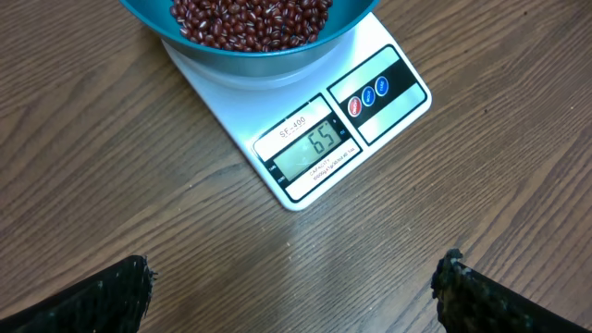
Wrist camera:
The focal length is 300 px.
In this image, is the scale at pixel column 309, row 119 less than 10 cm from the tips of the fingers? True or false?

False

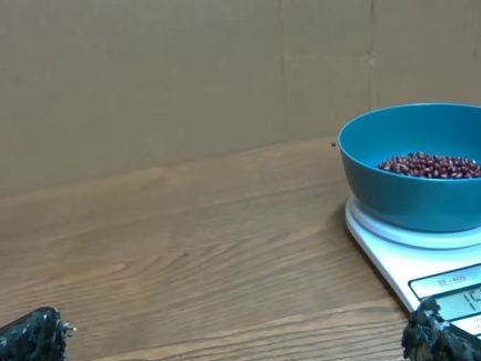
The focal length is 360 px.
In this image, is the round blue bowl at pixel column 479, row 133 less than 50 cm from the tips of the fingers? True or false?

True

